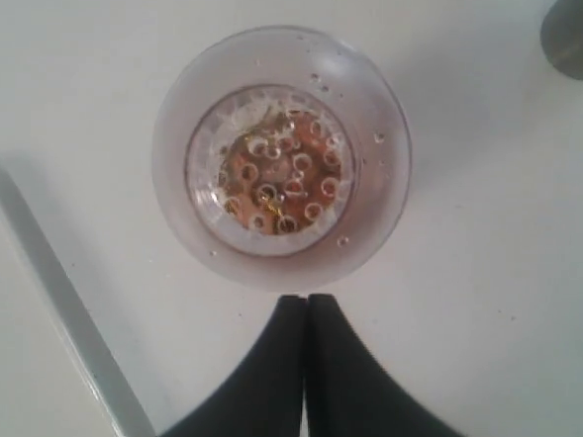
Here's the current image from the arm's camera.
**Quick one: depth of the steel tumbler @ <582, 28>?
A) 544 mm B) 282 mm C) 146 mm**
B

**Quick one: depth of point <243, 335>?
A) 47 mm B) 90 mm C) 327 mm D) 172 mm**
C

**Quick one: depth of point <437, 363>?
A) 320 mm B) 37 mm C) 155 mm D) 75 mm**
A

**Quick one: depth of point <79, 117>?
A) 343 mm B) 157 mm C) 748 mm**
A

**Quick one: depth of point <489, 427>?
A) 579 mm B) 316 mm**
B

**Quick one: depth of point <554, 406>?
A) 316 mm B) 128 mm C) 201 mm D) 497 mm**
A

